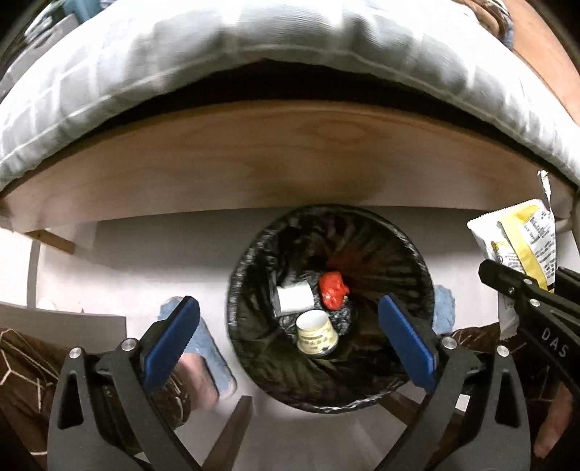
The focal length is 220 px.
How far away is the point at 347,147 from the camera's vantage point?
0.185 m

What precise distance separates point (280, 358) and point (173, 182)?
0.296 m

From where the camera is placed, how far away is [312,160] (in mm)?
204

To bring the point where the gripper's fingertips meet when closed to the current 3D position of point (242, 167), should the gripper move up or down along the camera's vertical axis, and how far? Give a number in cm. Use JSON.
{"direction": "up", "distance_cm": 10.5}

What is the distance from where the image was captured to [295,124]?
0.158 m

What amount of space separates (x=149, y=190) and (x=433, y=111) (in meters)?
0.314

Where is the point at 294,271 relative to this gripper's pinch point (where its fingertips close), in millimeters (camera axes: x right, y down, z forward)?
(11, 24, 268)

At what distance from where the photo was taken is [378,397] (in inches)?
8.61

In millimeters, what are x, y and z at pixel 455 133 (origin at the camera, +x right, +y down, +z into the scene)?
(157, -99, 149)

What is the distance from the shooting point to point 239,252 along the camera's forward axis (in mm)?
539

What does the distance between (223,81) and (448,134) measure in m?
0.199

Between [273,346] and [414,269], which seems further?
[273,346]

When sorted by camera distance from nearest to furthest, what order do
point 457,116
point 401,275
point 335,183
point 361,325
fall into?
1. point 457,116
2. point 335,183
3. point 401,275
4. point 361,325

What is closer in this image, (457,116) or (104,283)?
(457,116)

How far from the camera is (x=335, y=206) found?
0.294 meters

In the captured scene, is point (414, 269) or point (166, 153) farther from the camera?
point (414, 269)

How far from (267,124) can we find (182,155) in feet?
0.283

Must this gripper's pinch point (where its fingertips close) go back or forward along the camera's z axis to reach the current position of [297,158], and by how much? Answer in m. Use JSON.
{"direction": "forward", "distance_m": 0.071}

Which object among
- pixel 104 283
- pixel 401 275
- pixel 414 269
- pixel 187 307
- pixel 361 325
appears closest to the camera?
pixel 187 307

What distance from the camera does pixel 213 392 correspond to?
0.374m

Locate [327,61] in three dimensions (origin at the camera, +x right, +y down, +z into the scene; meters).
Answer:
(0.021, -0.095, 0.090)

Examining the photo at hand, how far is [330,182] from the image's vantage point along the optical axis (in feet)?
0.798

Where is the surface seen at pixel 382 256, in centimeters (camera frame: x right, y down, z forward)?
(15.2, 2.8, 33.6)

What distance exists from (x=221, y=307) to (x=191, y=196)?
12.96 inches

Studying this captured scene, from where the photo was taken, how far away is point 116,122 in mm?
130

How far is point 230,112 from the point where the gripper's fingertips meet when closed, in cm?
13.4

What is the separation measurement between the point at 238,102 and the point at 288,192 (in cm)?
13.4
